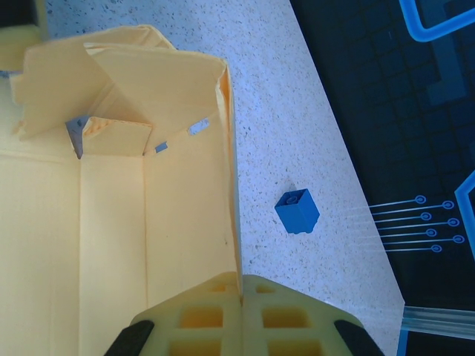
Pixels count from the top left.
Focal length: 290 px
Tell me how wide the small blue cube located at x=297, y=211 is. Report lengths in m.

Roughly 0.04 meters.

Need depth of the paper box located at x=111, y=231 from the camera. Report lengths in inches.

Roughly 7 inches.

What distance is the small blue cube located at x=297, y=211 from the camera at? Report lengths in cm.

Roughly 32 centimeters.

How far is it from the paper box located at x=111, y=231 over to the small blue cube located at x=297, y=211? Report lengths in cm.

Roughly 20 centimeters.

